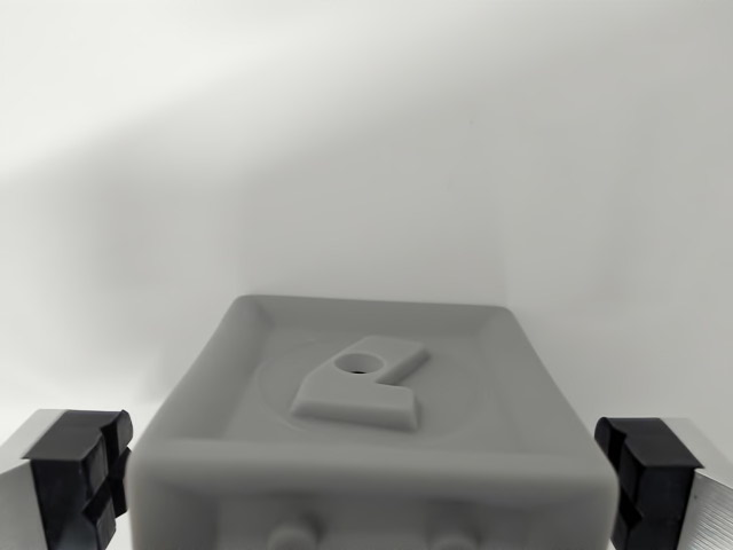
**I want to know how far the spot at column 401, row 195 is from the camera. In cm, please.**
~10.8 centimeters

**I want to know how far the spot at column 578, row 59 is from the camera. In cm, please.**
~10.1 centimeters

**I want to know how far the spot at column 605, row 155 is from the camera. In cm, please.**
~10.6 centimeters

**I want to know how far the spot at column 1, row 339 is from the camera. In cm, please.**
~11.7 centimeters

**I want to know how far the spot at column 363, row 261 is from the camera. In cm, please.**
~11.2 centimeters

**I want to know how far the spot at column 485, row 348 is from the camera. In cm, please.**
~10.2 centimeters

